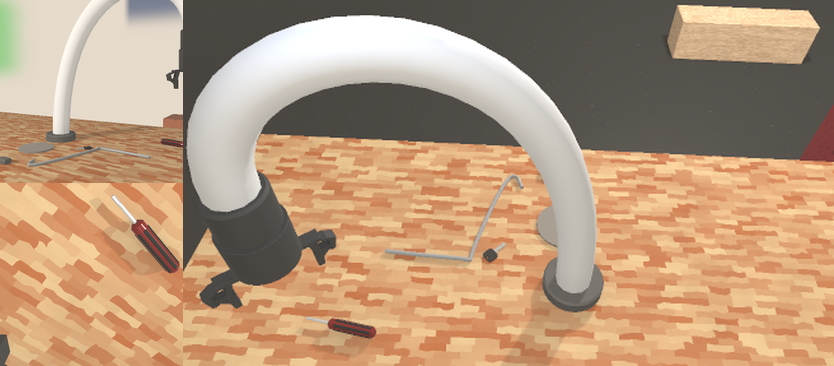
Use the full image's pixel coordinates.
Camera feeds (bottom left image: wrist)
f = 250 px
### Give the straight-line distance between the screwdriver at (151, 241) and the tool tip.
14.5 cm

